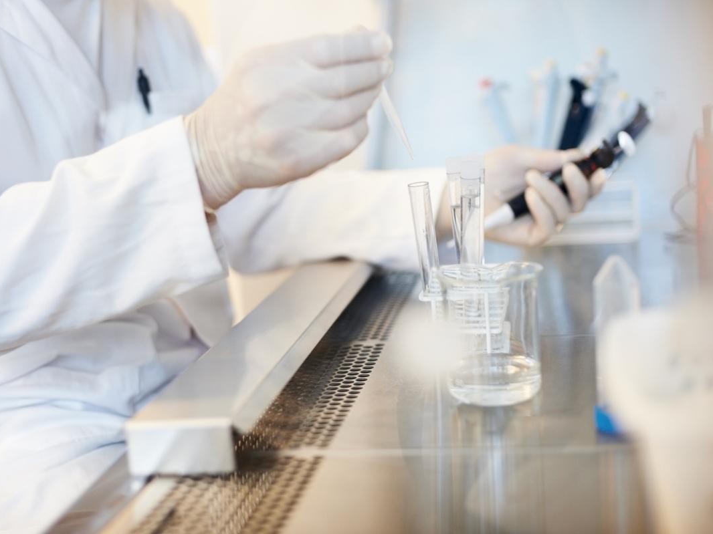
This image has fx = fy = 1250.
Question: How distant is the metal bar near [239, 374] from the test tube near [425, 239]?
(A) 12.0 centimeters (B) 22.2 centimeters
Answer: (B)

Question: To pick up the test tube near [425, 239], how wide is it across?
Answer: 1.8 centimeters.

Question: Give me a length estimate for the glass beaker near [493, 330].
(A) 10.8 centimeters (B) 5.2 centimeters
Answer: (A)

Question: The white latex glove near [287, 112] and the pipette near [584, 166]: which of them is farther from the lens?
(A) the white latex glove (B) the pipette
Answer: (B)

